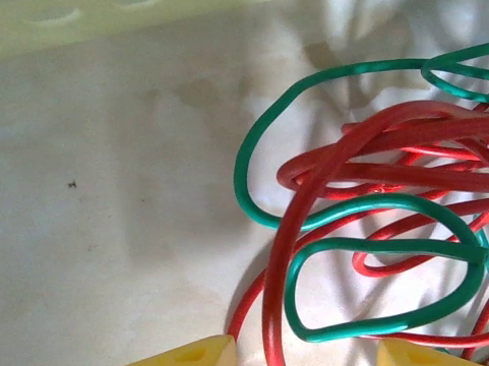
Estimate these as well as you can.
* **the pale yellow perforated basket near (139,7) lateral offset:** left 3.3cm
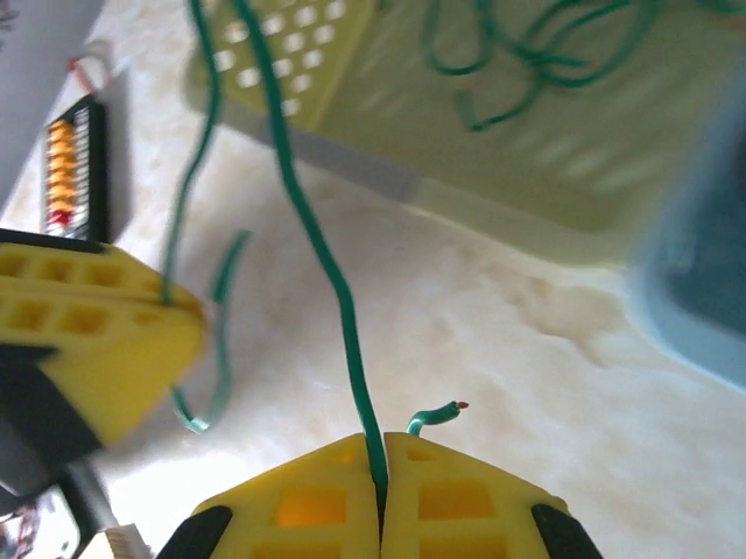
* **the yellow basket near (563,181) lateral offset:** right 8.3cm
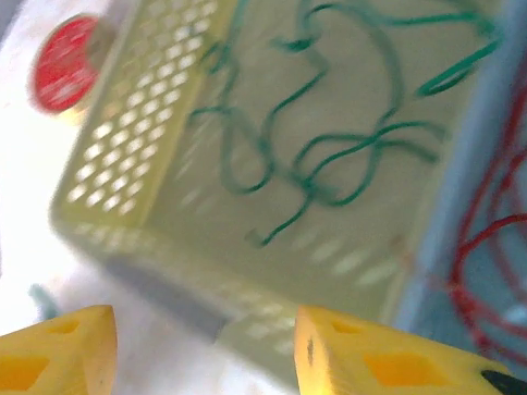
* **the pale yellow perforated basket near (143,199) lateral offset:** left 4.5cm
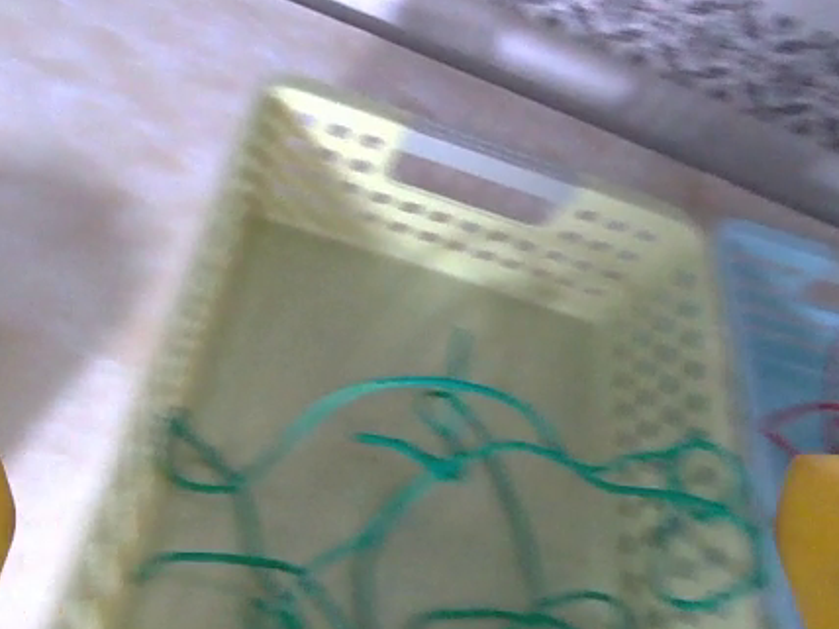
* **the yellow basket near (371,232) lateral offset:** left 1.0cm
